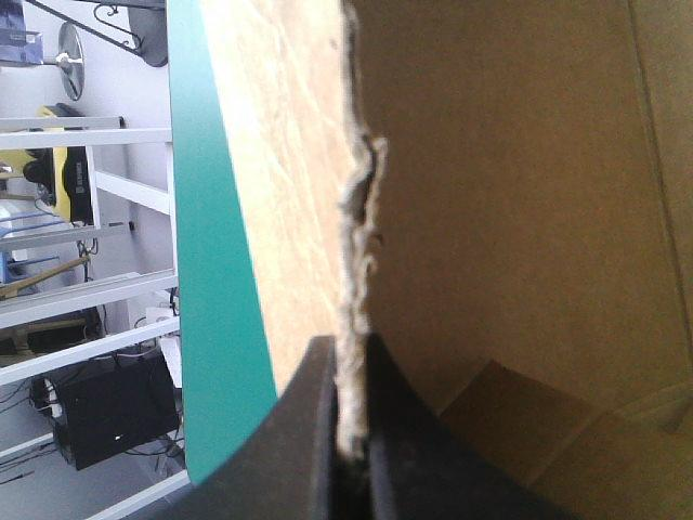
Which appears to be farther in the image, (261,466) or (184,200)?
(184,200)

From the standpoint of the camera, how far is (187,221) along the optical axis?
24.23 inches

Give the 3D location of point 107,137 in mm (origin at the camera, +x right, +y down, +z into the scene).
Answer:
(-903, -372, 2077)

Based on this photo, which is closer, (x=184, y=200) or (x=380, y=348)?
(x=380, y=348)

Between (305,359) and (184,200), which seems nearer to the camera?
(305,359)

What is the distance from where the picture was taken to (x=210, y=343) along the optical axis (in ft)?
2.055

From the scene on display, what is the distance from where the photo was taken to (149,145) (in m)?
2.765

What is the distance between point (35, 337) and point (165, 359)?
1.286 m

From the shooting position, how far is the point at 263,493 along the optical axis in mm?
63

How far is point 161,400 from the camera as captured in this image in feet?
8.704

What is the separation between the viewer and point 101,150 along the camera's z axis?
10.801 feet

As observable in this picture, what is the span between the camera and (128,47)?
9.491ft

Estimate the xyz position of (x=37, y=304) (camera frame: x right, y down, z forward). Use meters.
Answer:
(-1.246, 0.293, 2.211)

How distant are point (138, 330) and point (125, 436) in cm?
54.5

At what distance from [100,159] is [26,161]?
669mm

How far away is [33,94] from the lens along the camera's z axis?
3987 millimetres

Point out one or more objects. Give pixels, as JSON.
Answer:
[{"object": "side wall", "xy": [282, 195]}]

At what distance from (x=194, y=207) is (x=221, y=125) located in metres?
0.121
